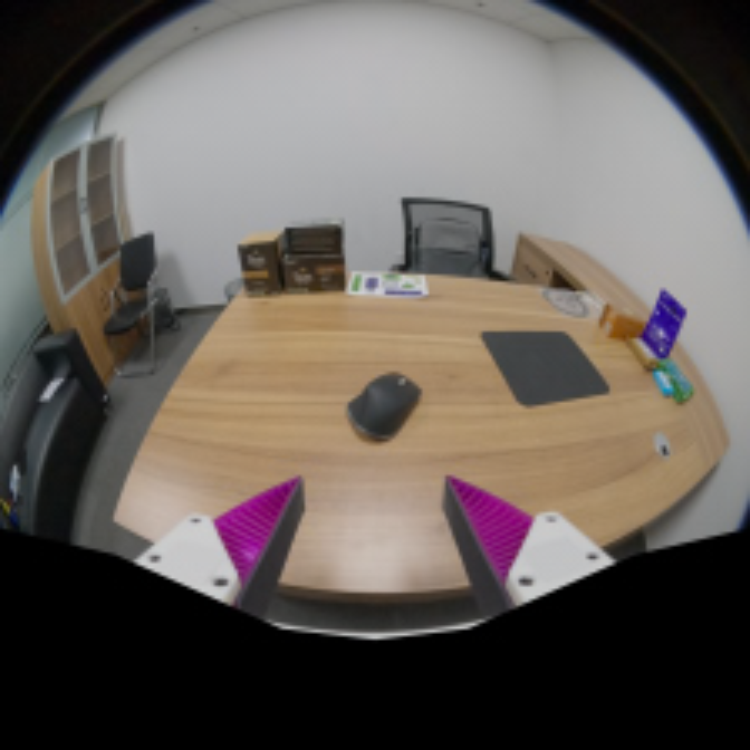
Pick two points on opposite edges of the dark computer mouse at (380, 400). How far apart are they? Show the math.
Physical span: about 7.3 cm
Edges: (366, 386), (404, 424)
Span in pixels = sqrt((404 - 366)^2 + (424 - 386)^2) = 54 px
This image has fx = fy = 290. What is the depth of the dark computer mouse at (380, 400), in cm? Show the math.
Distance from the camera = focal length * physical span / span in pixels = 290 * 7.3 / 54 = 39.2 cm
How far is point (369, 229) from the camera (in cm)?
171.3
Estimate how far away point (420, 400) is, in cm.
44.2
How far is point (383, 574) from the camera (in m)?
0.254
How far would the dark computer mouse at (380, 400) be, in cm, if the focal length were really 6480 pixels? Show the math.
Distance from the camera = focal length * physical span / span in pixels = 6480 * 7.3 / 54 = 876.0 cm
